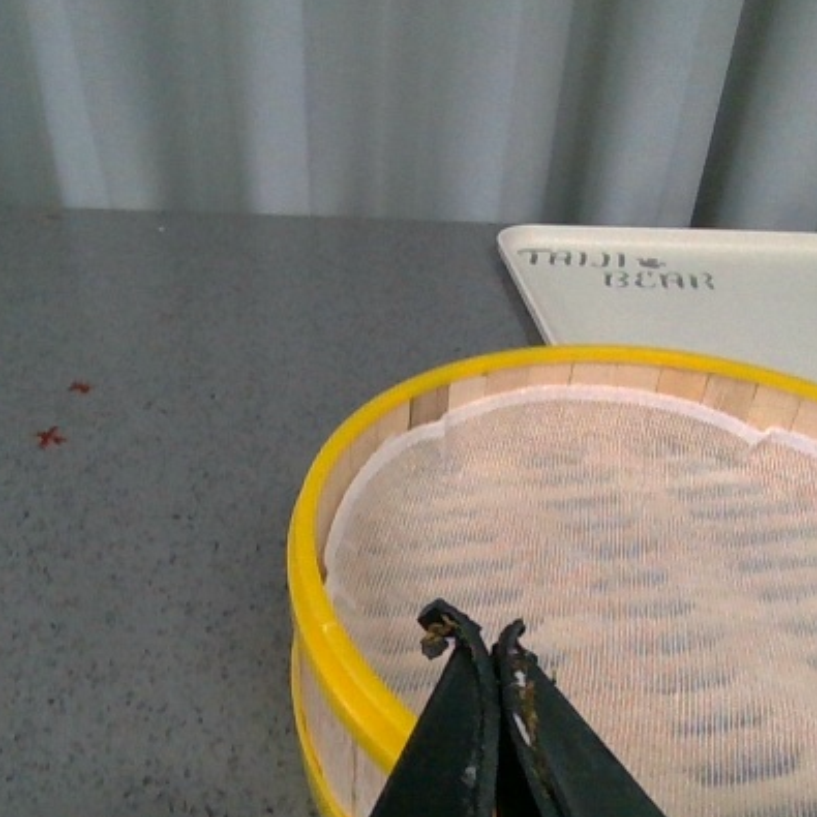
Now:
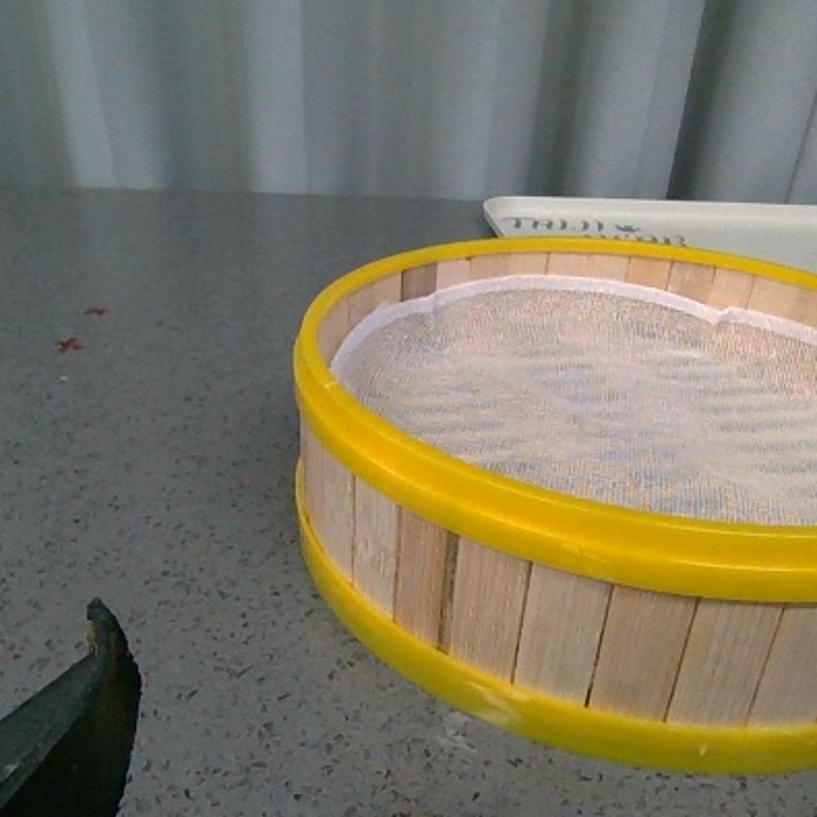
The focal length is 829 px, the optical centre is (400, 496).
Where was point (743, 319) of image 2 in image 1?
[786, 441]
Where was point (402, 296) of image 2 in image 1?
[410, 424]
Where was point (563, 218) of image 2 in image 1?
[583, 250]
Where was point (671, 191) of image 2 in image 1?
[697, 209]
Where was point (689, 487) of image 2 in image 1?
[730, 692]
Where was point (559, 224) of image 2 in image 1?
[578, 258]
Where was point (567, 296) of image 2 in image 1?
[592, 408]
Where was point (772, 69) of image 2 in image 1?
[810, 86]
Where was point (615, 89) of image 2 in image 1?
[640, 106]
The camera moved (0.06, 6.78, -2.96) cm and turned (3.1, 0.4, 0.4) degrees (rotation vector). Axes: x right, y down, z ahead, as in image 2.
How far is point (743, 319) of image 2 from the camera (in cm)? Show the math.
In image 1: (786, 441)
Lens distortion: small
Without the rotation = (786, 441) rotated by (-3.1, -0.4, -0.4) degrees = (778, 483)
Disparity in y = 483 − 319 = 164 px
Pixels from centre = 483 − 496 = -13 px
Depth = (focal length × move down − pixels from centre × move ahead) ÷ disparity = (829 × 6.78 − (-13) × (-2.96)) ÷ 164 = (5620.62 − 38.48) ÷ 164 = 5582.14 ÷ 164 = 34.0 cm
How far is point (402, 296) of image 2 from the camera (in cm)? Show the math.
In image 1: (410, 424)
Lens distortion: small
Without the rotation = (410, 424) rotated by (-3.1, -0.4, -0.4) degrees = (404, 469)
Disparity in y = 469 − 296 = 173 px
Pixels from centre = 469 − 496 = -27 px
Depth = (focal length × move down − pixels from centre × move ahead) ÷ disparity = (829 × 6.78 − (-27) × (-2.96)) ÷ 173 = (5620.62 − 79.92) ÷ 173 = 5540.7 ÷ 173 = 32.0 cm
